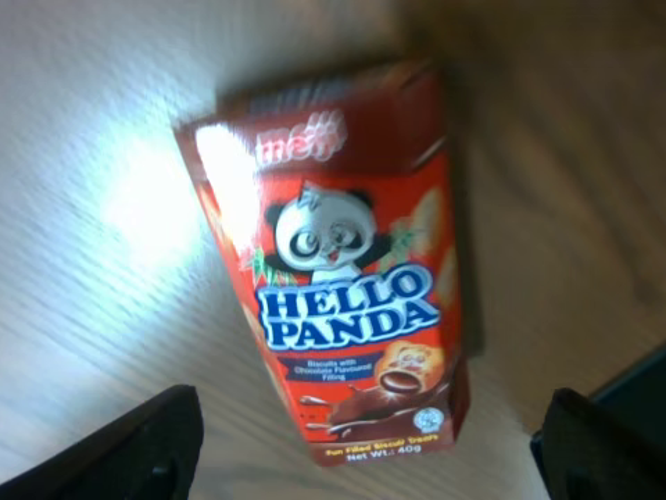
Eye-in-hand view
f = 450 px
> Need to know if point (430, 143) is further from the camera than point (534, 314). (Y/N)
N
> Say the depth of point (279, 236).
roughly 13.5 centimetres
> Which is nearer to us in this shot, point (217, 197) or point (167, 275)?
point (217, 197)
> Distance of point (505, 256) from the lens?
roughly 18.2 centimetres
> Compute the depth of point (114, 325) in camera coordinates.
roughly 20.4 centimetres
